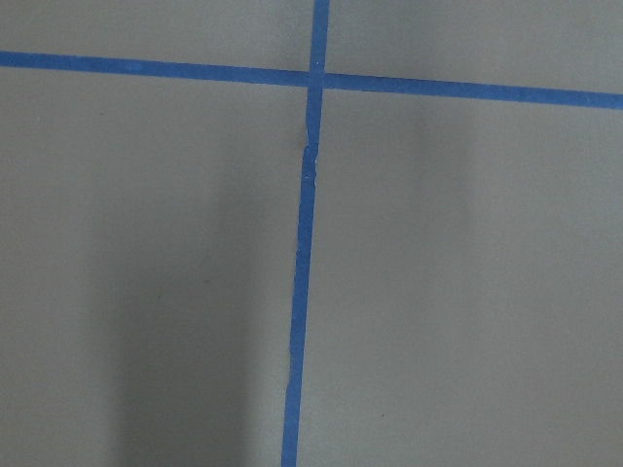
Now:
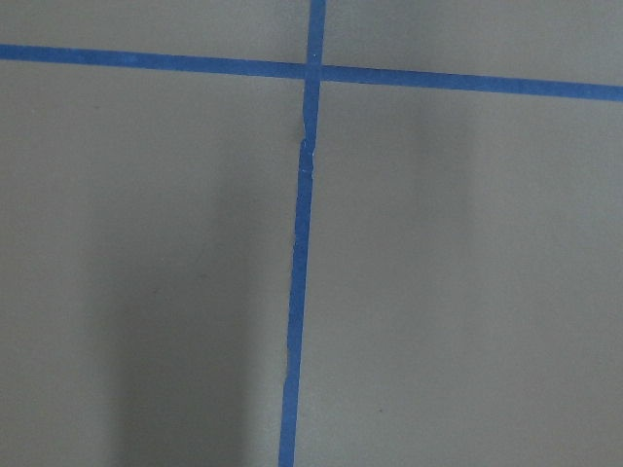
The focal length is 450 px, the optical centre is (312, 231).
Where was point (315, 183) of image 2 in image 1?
[318, 190]
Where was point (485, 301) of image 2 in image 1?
[486, 307]
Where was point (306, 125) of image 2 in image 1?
[309, 132]
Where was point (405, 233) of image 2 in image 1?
[407, 240]
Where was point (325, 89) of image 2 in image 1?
[328, 97]
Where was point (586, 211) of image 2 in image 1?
[586, 218]
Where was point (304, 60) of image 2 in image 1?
[307, 68]
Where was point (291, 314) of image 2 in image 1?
[294, 320]
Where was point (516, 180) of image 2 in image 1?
[517, 187]
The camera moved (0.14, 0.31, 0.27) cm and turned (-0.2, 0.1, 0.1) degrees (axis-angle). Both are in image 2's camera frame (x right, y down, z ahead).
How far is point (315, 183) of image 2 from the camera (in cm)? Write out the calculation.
In image 1: (318, 190)
Lens distortion: small
Without the rotation = (318, 190) rotated by (0.2, -0.1, -0.1) degrees = (317, 188)
Disparity in y = 188 − 183 = 5 px, too small to triangulate
Estimated depth ≈ 29.7 cm
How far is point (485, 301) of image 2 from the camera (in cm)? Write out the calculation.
In image 1: (486, 307)
Lens distortion: small
Without the rotation = (486, 307) rotated by (0.2, -0.1, -0.1) degrees = (485, 305)
Disparity in y = 305 − 301 = 4 px, too small to triangulate
Estimated depth ≈ 29.9 cm
